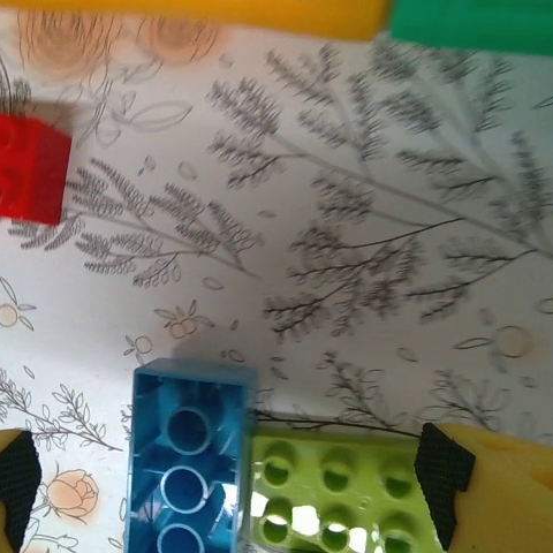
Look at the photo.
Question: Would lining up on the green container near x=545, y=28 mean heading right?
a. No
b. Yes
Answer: b.

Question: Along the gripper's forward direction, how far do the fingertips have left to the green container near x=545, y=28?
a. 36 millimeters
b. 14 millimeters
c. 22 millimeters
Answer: a.

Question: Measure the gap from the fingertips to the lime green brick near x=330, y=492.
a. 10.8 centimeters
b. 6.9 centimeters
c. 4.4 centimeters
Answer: c.

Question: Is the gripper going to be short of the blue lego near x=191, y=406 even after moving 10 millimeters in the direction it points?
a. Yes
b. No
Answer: a.

